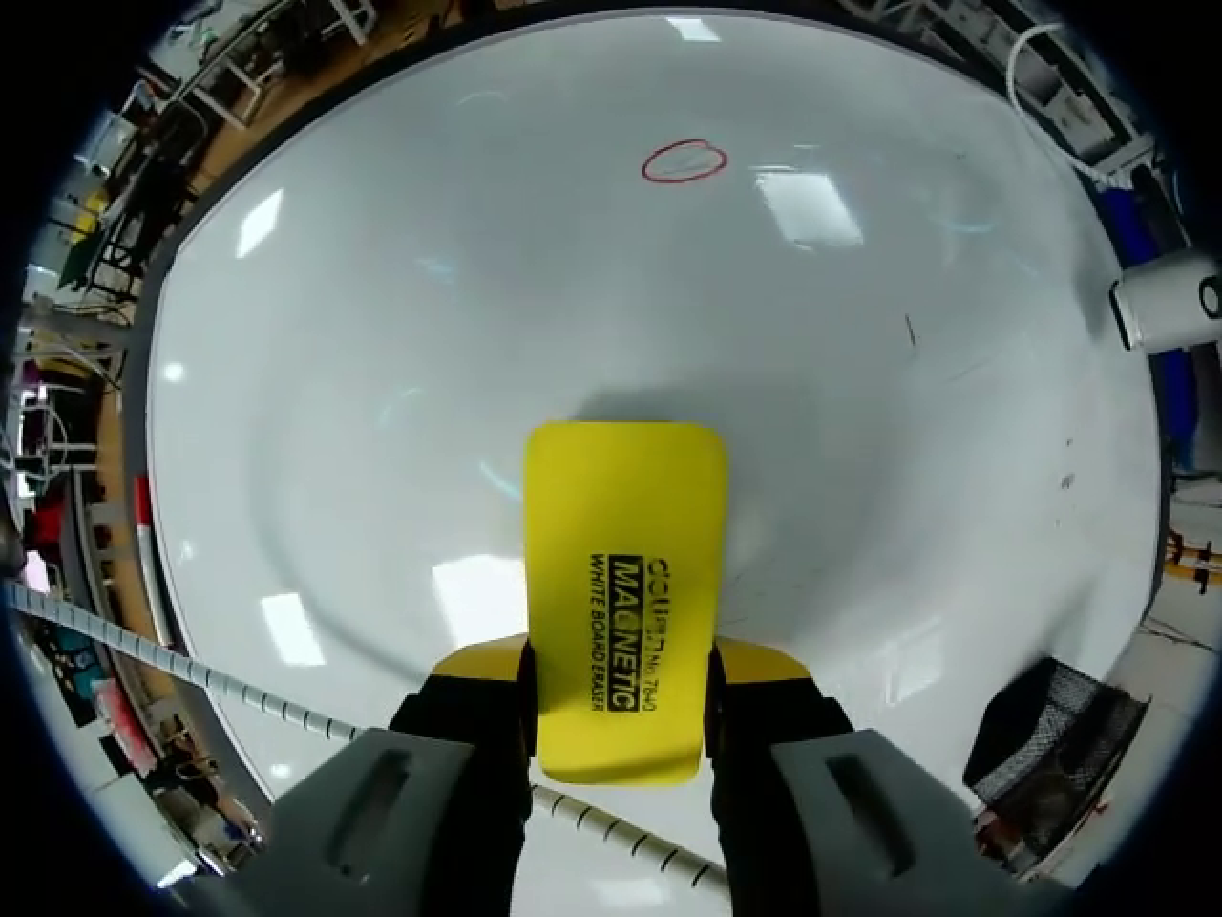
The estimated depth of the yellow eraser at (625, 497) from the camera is 9.8 centimeters.
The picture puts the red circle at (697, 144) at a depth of 11.8 centimeters.
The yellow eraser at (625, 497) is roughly 4.7 centimeters across.
